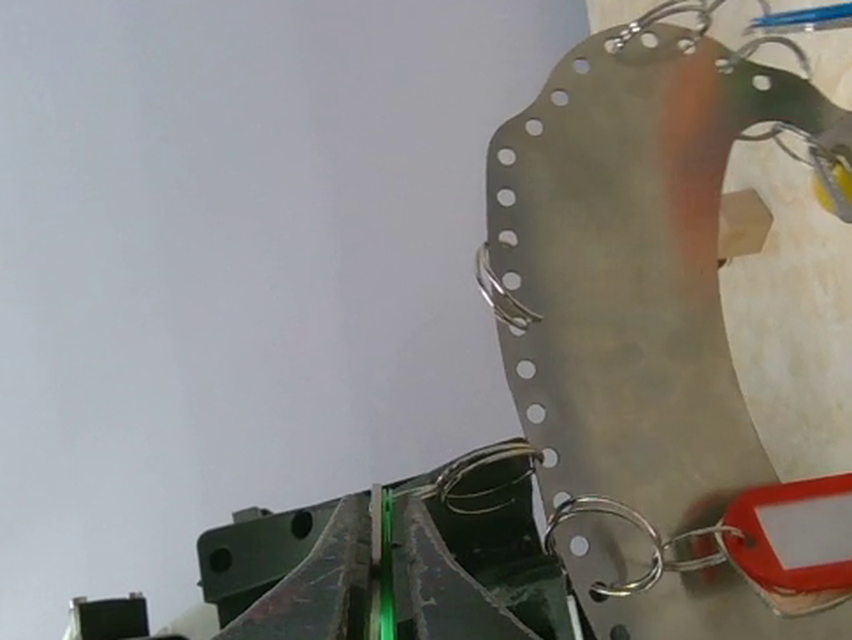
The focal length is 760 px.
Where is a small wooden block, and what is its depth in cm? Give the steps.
Pixel: (745, 220)
Opposite edges: (744, 255), (746, 190)
Apparent size = √((746 − 744)² + (255 − 190)²) = 65 px
True size ≈ 4.1 cm
Distance = focal length × true size ÷ apparent size = 760 × 4.1 ÷ 65 = 47.9 cm
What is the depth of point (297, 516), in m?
0.218
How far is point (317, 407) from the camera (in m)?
0.778
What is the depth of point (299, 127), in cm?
76.7
